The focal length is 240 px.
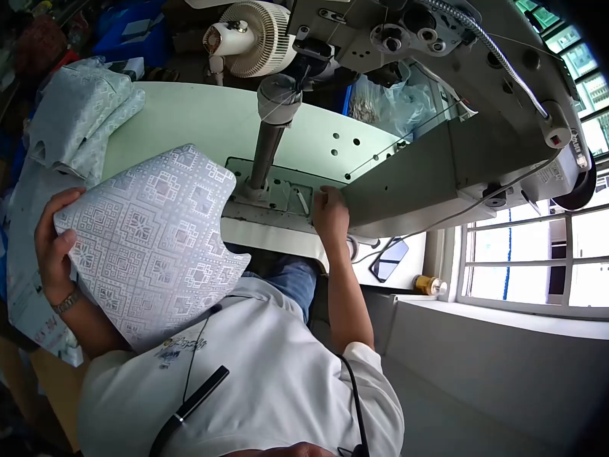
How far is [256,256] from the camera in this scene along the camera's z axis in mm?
1277

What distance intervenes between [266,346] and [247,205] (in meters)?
0.43

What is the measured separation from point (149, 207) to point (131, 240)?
0.163 ft

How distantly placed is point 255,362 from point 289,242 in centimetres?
45.5

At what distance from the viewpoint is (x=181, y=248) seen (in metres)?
0.29

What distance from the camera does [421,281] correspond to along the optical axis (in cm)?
73.8

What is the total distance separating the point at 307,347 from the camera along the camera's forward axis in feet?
1.01

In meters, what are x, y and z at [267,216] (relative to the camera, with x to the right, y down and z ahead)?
(-0.105, -0.033, 0.663)

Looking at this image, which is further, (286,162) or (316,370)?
(286,162)

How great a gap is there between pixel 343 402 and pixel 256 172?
45.0cm

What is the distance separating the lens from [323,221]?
50.4 centimetres

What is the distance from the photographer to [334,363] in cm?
29.7

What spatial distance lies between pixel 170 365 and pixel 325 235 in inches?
14.96

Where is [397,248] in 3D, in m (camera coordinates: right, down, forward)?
(0.329, 0.069, 0.774)

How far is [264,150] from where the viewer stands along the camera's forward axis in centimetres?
39.4

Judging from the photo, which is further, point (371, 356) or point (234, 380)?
point (371, 356)

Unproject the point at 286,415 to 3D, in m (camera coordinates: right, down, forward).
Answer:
(-0.012, 0.188, 0.181)

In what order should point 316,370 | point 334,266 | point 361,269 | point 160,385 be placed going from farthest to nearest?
point 361,269 > point 334,266 > point 316,370 > point 160,385

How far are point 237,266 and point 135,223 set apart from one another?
199mm

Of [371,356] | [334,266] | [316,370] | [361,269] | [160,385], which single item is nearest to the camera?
[160,385]

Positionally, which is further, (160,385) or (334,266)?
(334,266)

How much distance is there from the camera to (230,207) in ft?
2.08

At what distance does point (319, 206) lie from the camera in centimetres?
52.4
